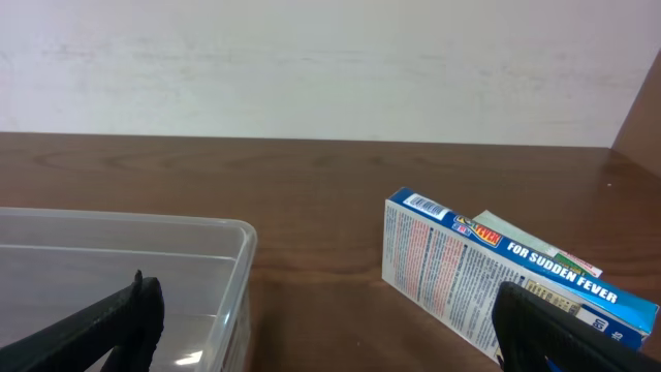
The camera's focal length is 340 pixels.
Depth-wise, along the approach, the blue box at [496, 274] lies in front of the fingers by 11 cm.
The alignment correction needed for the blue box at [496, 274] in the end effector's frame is 11 cm to the right and 8 cm down.
